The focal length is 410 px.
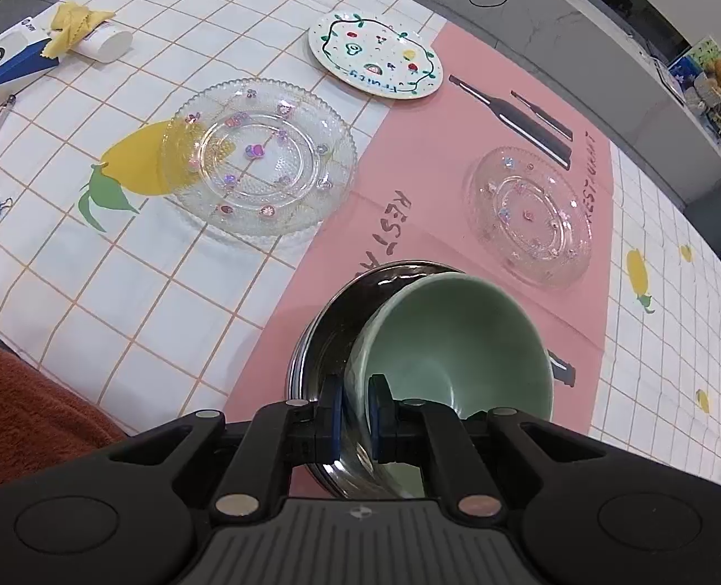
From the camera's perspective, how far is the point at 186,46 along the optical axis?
0.319 meters

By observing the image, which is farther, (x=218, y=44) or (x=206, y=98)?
(x=218, y=44)

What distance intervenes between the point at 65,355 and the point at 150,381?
0.203ft

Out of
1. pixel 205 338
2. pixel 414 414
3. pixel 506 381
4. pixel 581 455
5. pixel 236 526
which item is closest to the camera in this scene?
pixel 236 526

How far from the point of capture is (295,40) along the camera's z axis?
36.2 centimetres

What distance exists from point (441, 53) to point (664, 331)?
442mm

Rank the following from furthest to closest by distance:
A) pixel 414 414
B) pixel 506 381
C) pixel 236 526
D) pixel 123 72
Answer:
pixel 123 72 → pixel 506 381 → pixel 414 414 → pixel 236 526

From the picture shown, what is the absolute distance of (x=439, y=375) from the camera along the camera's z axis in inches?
7.72

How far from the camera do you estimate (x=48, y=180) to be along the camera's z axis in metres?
0.240

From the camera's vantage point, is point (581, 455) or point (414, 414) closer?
point (581, 455)

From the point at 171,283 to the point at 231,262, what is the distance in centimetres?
4.4

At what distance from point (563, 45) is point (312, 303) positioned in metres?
1.477

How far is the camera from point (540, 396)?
0.177 metres

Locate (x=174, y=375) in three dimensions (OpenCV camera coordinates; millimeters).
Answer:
(-116, 52, 235)

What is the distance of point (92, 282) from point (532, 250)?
0.370 metres

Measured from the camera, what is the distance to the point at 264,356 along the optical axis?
0.259m

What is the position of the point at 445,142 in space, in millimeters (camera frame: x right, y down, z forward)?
(83, -145, 376)

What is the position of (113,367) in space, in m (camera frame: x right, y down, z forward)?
(-0.154, 0.047, 0.222)

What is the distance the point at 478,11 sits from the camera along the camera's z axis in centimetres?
119.5

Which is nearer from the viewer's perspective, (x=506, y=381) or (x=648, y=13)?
(x=506, y=381)

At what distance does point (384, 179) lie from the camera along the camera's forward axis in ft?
1.102

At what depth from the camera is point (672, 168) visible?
1.328 metres

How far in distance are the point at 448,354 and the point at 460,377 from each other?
14mm
